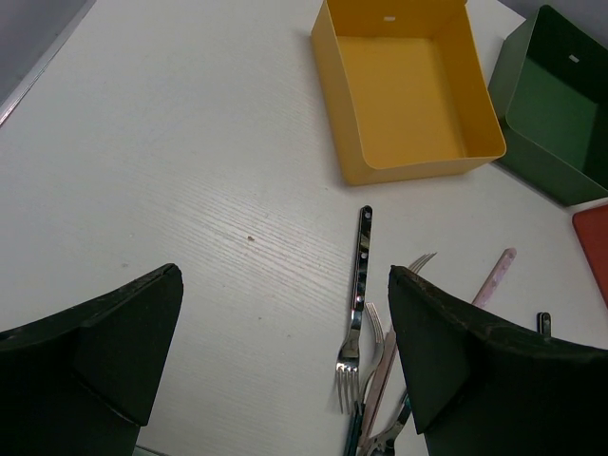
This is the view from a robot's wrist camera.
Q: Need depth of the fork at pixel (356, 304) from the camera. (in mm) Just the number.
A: 387
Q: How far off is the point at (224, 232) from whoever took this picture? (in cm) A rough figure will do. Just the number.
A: 37
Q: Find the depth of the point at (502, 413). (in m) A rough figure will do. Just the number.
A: 0.07
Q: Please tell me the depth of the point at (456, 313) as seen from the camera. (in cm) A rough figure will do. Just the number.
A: 9
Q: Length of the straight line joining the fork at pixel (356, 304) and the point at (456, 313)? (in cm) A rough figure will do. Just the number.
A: 30
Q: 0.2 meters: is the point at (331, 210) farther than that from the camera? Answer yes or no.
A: Yes.
